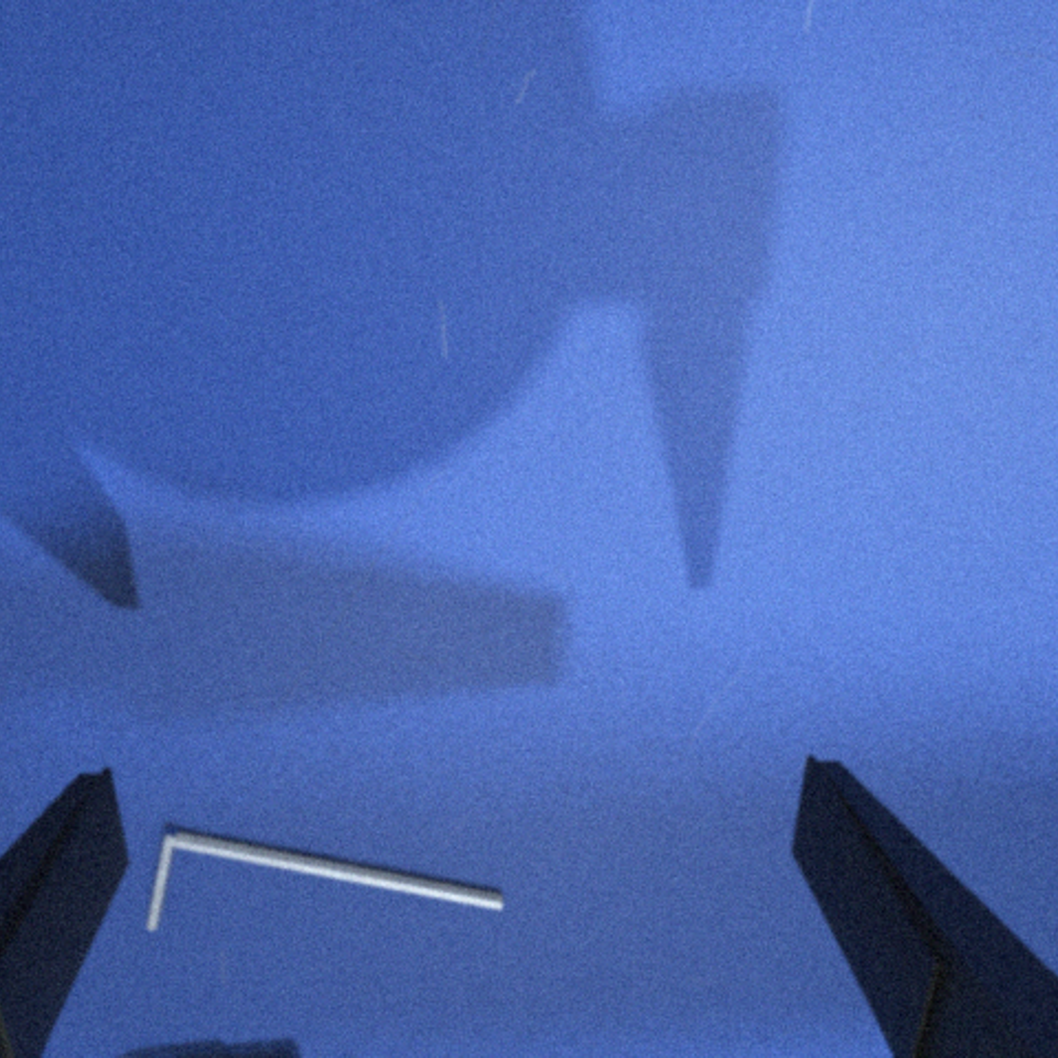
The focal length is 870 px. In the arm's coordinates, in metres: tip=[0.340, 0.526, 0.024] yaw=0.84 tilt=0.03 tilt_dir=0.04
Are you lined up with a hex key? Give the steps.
Hex key: at (298, 865)
Spot straight below the gripper: (451, 651)
Gap right in the image ≈ -0.030 m
Gap up in the image ≈ -0.046 m
Image right, in the arm's axes = (cos(yaw), sin(yaw)) = (cos(0.84), sin(0.84)) = (0.667, 0.745)
Image up, in the arm's axes = (-sin(yaw), cos(yaw)) = (-0.745, 0.667)
Move = gap right · image right + gap up · image up = -0.030 · (0.667, 0.745) + (-0.046) · (-0.745, 0.667) = (0.014, -0.053) m
Goal = tip + move = (0.340, 0.526) + (0.014, -0.053) = (0.354, 0.473) m
Length of the move = √(0.014² + (-0.053)²) = 0.055 m
Lined up (within 0.02 m)? 0.055 ≥ 0.02, so no
